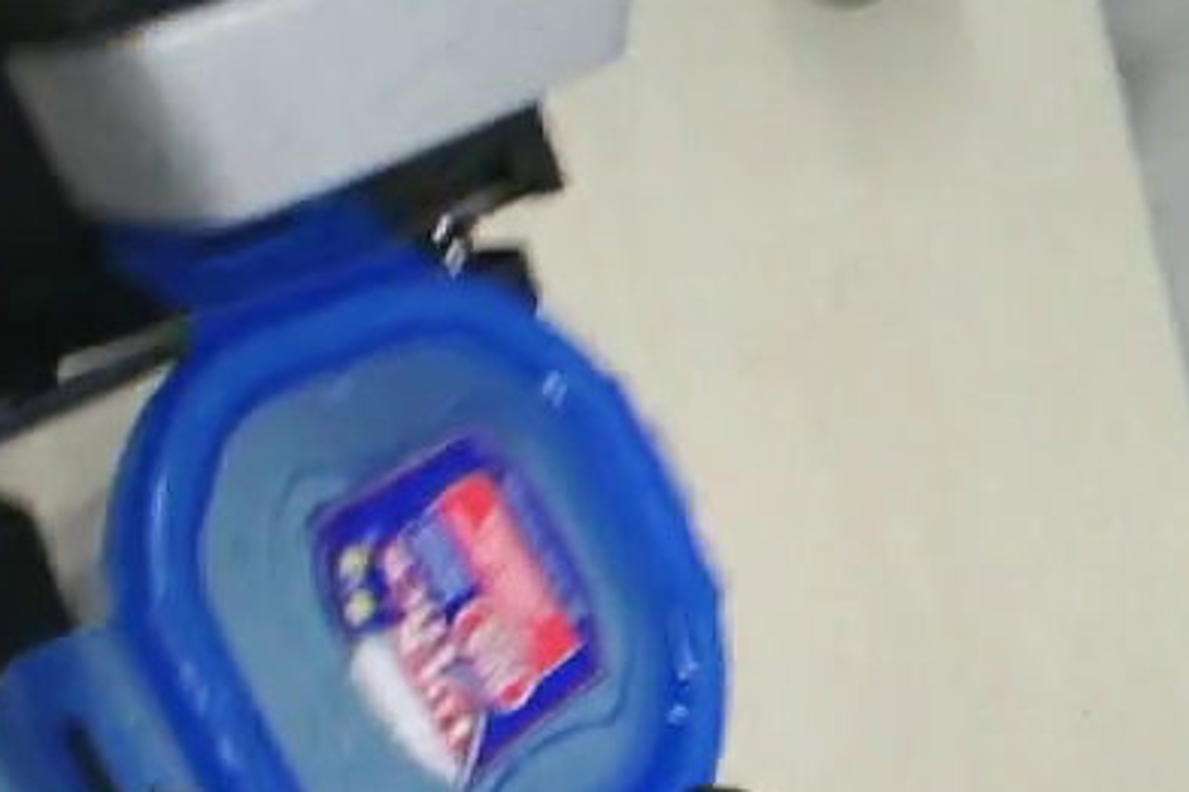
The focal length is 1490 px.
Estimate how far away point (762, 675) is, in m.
0.462
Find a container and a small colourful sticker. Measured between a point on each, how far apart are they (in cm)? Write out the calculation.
Container: pixel (407, 635), depth ≈ 17.6 cm
Small colourful sticker: pixel (447, 575), depth ≈ 18.0 cm
Difference across the image ≈ 0.9 cm
Depth difference = 18.0 − 17.6 = 0.4 cm
Total distance = √(difference across the image² + depth difference²) = √(0.9² + 0.4²) = 1.0 cm
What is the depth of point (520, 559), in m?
0.186
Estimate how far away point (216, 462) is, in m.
0.166
